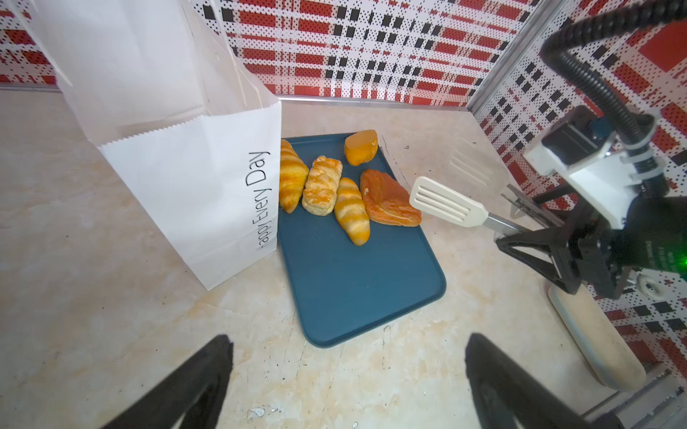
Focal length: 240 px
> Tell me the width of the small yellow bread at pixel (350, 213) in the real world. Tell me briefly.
roughly 5.5 centimeters
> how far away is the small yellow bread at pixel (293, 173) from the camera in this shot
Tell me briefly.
42.6 centimeters.
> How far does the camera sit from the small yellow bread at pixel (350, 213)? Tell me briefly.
Maybe 42.6 centimeters.
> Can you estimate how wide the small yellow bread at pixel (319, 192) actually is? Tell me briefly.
5.6 centimeters wide.
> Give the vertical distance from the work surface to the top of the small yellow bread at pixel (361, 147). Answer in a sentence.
Its top is 6.6 centimeters up.
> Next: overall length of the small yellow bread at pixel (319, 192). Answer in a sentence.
That's around 10.7 centimeters.
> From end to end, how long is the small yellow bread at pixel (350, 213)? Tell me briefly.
Maybe 12.3 centimeters.
